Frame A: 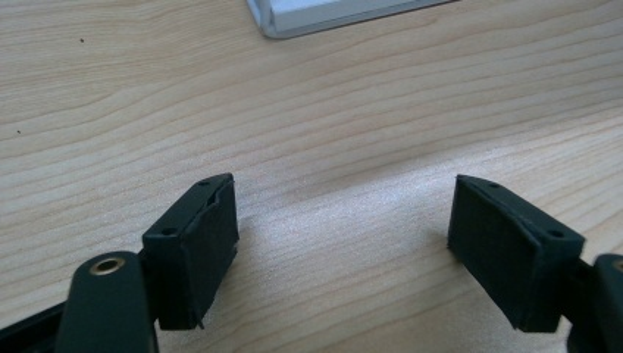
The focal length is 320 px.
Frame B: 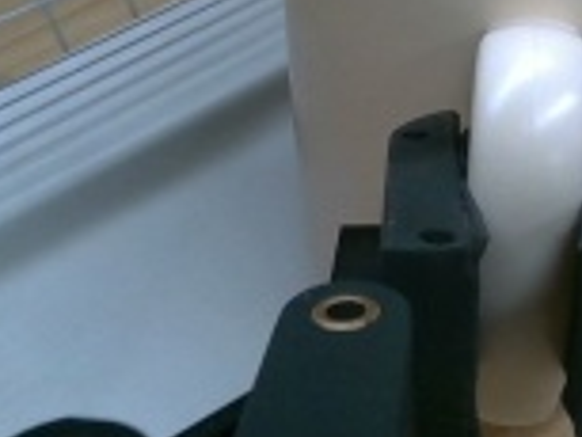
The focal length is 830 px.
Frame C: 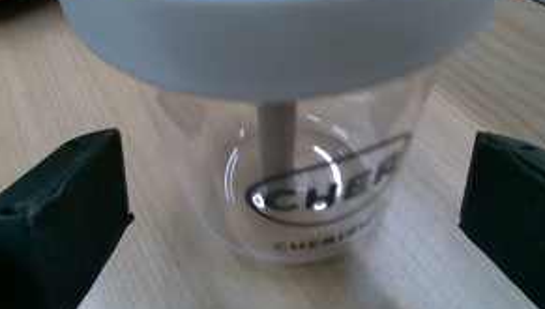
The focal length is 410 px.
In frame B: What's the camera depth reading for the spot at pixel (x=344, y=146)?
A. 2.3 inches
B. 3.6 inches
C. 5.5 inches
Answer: C
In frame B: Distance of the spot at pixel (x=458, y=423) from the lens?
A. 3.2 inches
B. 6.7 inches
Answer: A
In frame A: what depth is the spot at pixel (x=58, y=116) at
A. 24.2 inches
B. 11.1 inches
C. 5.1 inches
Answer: C
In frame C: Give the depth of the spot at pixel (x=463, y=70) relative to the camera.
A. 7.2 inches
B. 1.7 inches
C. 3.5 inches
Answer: A
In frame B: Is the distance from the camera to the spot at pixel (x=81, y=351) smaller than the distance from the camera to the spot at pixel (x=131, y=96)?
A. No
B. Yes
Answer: B
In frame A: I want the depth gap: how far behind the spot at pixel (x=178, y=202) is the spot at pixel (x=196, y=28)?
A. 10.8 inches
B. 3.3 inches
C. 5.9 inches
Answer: B
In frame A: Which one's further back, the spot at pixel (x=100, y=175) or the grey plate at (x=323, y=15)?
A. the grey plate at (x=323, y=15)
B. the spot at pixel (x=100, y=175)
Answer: A
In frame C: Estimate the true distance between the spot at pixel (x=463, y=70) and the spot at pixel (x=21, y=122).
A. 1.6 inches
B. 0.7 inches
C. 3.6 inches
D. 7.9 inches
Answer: D
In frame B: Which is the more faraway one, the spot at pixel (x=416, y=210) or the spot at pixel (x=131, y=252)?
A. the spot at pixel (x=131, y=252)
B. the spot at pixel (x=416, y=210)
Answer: A
